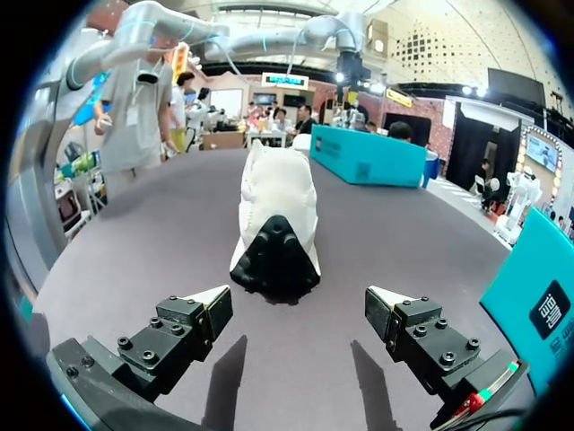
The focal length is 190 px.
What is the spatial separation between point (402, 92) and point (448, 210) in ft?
21.420

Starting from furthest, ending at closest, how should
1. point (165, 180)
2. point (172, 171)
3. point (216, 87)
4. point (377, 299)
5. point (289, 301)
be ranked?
point (216, 87), point (172, 171), point (165, 180), point (289, 301), point (377, 299)

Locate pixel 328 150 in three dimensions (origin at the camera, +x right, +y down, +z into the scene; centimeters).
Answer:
(9.4, -22.9, 58.1)

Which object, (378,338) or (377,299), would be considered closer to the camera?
(377,299)

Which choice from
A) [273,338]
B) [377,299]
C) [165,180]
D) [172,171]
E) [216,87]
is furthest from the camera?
[216,87]

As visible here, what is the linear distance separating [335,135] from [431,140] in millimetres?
6861

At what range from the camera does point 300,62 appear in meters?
4.962

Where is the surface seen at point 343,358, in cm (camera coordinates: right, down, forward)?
(3.3, 10.5, 11.4)

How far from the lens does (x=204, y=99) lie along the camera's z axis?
2428 millimetres

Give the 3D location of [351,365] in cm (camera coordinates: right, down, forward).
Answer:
(3.9, 10.9, 10.8)

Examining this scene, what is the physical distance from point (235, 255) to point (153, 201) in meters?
0.276

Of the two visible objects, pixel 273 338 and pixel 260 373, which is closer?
pixel 260 373

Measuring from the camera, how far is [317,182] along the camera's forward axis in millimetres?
470

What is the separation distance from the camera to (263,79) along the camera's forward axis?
5.240 metres

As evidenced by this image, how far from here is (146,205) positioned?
11.54 inches

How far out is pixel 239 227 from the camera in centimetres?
26.0

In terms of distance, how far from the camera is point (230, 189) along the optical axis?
0.383 meters

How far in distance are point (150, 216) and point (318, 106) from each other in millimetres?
7155

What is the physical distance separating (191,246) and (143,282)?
0.081 m

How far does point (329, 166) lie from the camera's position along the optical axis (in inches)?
23.07

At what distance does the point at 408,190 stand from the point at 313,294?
0.492 m

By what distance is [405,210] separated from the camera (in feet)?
1.220

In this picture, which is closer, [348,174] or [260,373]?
[260,373]
